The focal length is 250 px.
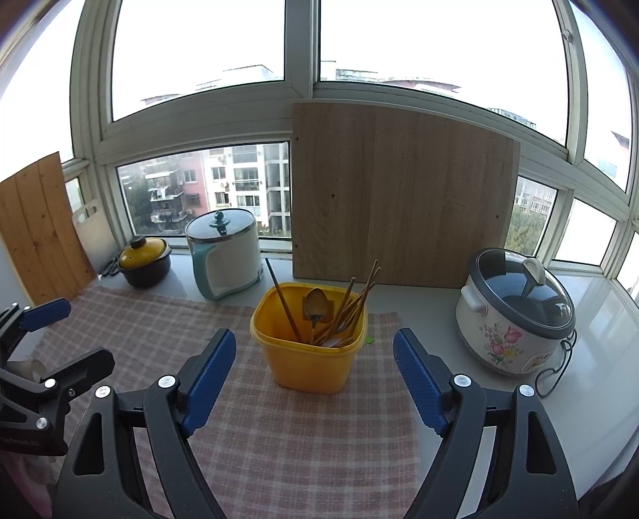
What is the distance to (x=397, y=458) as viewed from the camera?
0.822 ft

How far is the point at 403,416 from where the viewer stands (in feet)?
1.011

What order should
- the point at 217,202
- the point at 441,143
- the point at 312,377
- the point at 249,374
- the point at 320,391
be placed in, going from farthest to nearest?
the point at 217,202
the point at 441,143
the point at 249,374
the point at 320,391
the point at 312,377

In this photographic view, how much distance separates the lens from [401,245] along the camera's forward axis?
54.2 cm

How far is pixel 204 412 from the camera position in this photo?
0.248ft

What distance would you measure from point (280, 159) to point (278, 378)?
1.678ft

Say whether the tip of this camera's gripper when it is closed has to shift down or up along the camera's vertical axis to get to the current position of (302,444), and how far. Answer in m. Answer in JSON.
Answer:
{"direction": "down", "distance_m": 0.216}

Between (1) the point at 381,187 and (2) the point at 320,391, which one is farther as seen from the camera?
(1) the point at 381,187

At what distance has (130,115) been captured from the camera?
466mm

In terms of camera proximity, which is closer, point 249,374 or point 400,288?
point 249,374

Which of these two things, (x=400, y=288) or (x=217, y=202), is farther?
(x=217, y=202)

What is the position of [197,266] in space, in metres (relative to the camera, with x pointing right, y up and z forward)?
(-0.233, -0.002, 0.449)

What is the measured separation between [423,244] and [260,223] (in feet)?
1.484

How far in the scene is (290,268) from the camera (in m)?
0.644

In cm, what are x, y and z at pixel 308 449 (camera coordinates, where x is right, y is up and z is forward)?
(-0.9, -25.6, 27.3)

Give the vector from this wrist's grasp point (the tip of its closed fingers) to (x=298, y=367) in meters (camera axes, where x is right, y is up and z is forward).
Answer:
(-0.022, -0.096, 0.171)

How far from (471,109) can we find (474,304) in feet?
1.620

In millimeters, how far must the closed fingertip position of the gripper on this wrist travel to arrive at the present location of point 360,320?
199

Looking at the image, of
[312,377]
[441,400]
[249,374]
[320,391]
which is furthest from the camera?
[249,374]

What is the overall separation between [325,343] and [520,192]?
2.435ft

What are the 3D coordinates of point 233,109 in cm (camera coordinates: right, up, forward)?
(-18.8, 35.9, 46.0)

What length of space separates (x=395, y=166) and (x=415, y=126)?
4.04 inches

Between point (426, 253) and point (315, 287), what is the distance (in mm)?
326

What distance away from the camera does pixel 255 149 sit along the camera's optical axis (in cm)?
57.9

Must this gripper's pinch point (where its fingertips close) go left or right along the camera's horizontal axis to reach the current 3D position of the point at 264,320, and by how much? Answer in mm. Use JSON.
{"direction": "left", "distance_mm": 72}

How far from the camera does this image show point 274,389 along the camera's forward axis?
357mm

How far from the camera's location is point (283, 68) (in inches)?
16.77
